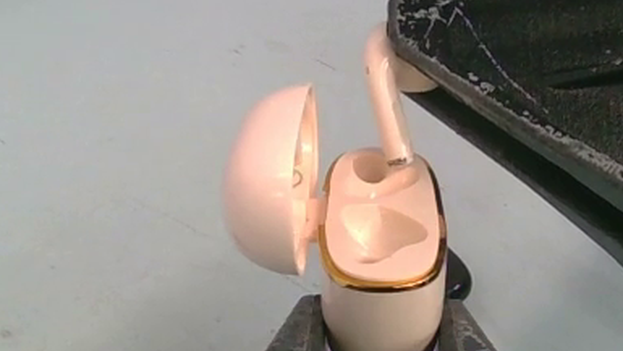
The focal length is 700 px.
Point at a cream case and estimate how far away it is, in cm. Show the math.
Position in the image: (369, 214)
Endpoints: (227, 219), (439, 200)
Size in pixels = √((439 - 227)² + (219 - 200)²) = 213 px
True size ≈ 3.9 cm
Depth = focal length · true size / size in pixels = 700 · 3.9 / 213 = 12.8 cm
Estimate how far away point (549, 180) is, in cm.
14.5
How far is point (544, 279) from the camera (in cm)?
41.5
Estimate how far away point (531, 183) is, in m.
0.151
